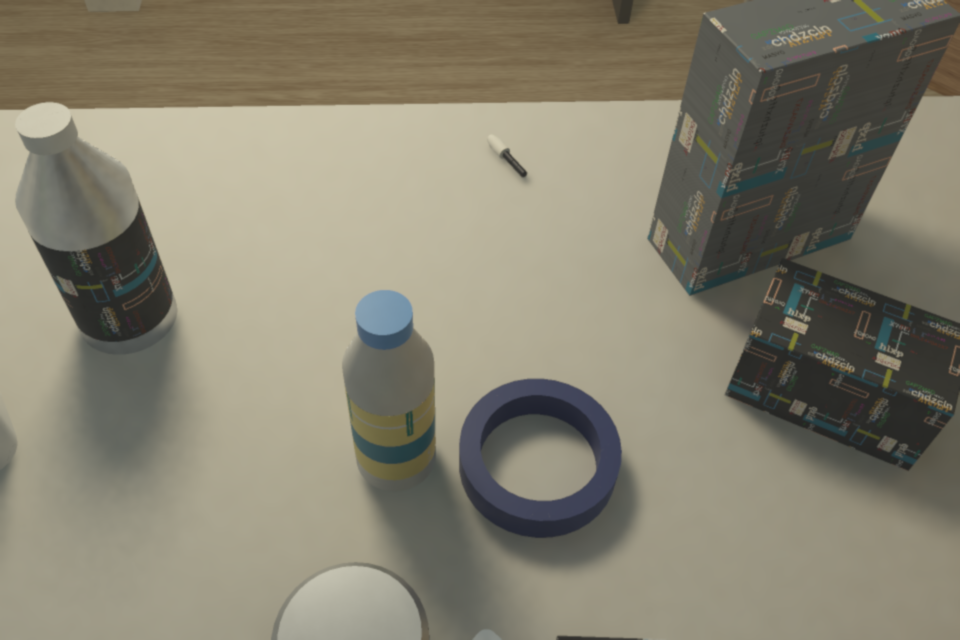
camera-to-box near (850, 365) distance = 578 mm
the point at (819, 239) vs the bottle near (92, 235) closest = the bottle near (92, 235)
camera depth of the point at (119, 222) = 572 mm
